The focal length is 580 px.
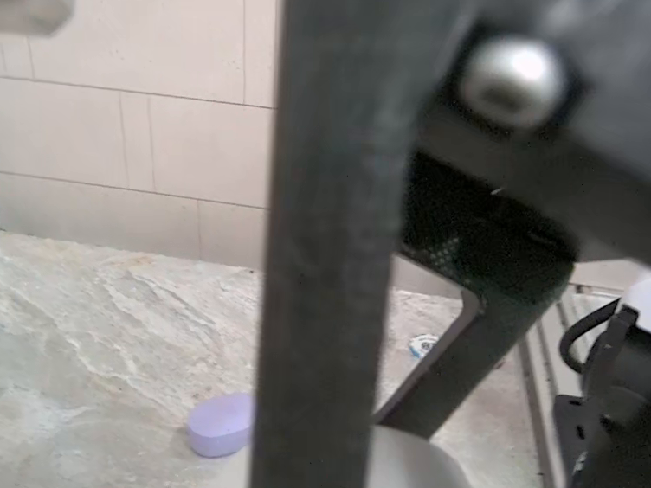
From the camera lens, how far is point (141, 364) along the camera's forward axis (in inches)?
21.64

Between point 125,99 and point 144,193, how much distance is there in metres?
0.117

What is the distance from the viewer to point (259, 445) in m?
0.056

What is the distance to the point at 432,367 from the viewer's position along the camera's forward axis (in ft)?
0.408

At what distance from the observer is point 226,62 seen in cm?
68.3

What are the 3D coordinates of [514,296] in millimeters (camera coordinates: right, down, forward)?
(42, 11, 126)

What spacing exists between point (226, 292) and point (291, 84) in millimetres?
625

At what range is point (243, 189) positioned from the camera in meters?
0.748

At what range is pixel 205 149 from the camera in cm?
73.6

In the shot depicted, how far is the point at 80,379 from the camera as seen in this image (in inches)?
20.75

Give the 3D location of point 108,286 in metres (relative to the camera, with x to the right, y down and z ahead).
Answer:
(-0.240, 0.044, 0.656)

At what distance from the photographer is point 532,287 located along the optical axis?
4.99 inches

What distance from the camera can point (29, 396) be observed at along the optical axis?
507 mm

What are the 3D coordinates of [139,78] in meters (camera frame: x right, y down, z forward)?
(-0.226, -0.188, 0.712)
